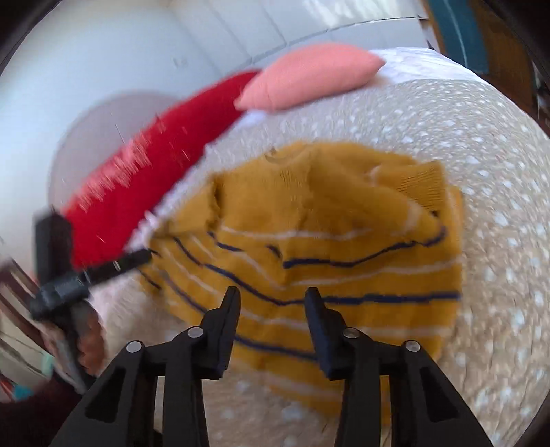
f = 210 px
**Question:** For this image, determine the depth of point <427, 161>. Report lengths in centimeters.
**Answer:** 19.1

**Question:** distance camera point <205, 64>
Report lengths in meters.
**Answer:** 1.594

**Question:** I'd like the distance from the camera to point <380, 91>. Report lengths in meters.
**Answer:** 0.352

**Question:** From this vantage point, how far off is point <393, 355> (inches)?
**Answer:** 2.5

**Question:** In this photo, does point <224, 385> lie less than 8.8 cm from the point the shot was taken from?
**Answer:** Nope

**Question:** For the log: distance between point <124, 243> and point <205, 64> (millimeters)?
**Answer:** 2115

